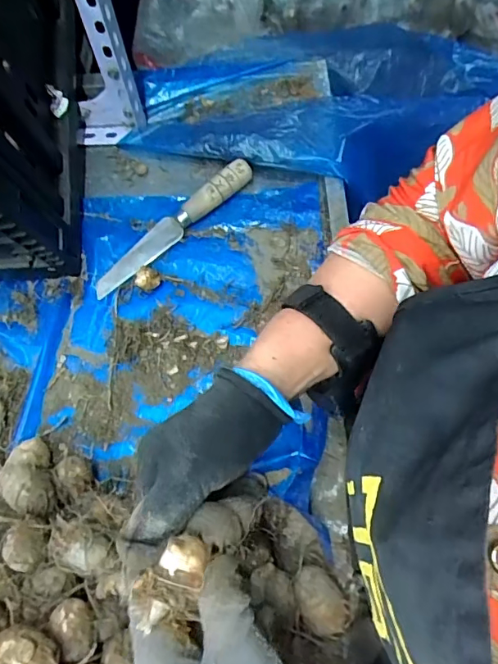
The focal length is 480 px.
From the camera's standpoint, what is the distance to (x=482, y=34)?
3.390 feet

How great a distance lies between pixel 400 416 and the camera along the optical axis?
0.715 feet

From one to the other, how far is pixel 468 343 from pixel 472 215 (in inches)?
4.29

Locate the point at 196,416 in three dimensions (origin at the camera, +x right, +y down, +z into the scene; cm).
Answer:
(-3.1, 5.0, 28.7)

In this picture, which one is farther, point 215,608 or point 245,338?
point 245,338

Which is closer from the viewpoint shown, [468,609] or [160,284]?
[468,609]

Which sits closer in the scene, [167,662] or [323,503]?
[167,662]

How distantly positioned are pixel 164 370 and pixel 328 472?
0.591 ft

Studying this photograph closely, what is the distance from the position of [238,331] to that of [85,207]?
22.8cm

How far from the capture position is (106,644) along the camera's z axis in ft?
1.112

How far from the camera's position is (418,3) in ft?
3.003

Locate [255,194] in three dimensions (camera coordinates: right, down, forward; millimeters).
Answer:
(8, -151, 529)

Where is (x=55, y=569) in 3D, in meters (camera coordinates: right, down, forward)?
(-0.141, 0.173, 0.351)

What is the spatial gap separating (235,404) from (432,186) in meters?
0.183

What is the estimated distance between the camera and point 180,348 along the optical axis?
47.1cm

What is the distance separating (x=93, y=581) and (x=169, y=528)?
0.142 m

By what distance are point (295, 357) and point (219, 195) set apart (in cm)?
27.1

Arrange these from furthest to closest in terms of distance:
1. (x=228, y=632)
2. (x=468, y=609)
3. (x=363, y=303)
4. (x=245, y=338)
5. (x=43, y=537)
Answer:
1. (x=245, y=338)
2. (x=43, y=537)
3. (x=363, y=303)
4. (x=228, y=632)
5. (x=468, y=609)

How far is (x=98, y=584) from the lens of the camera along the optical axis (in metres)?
0.354

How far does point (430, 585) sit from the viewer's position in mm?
159

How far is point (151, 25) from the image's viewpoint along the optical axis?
888mm

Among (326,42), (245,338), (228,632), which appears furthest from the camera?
(326,42)

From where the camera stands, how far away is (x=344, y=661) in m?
0.381
